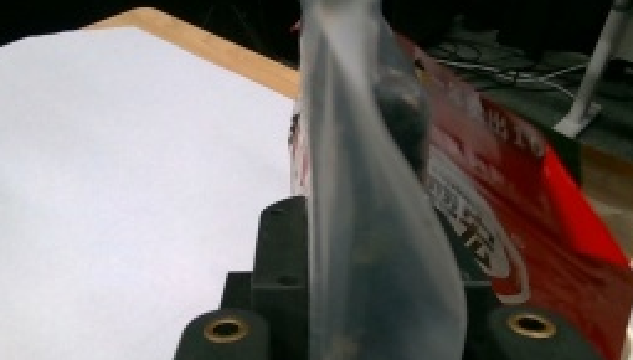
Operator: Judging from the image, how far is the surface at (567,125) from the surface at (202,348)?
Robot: 180.6cm
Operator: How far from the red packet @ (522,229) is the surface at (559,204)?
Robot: 1.1cm
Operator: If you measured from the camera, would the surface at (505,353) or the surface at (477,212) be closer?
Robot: the surface at (505,353)
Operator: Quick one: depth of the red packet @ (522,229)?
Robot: 13.5cm
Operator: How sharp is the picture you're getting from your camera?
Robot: Somewhat blurry and soft
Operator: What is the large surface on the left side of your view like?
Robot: It is a plain white surface with a light wooden edge showing along its far side.
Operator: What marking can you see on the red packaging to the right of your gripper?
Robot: It has a pale rounded emblem with dark, character-like markings inside it, along with some other printed lettering.
